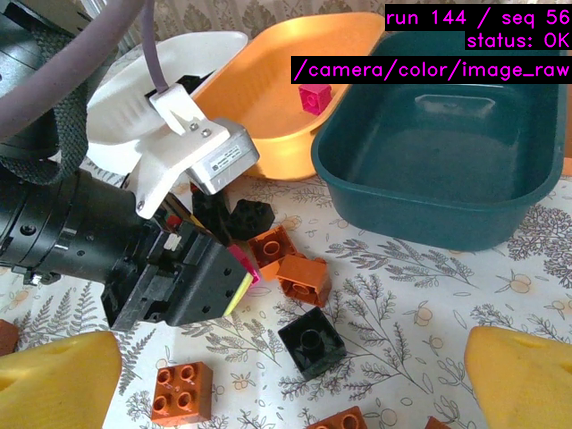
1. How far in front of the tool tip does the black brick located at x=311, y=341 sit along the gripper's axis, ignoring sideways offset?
9.5 cm.
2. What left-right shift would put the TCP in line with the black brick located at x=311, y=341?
Right: 1.4 cm.
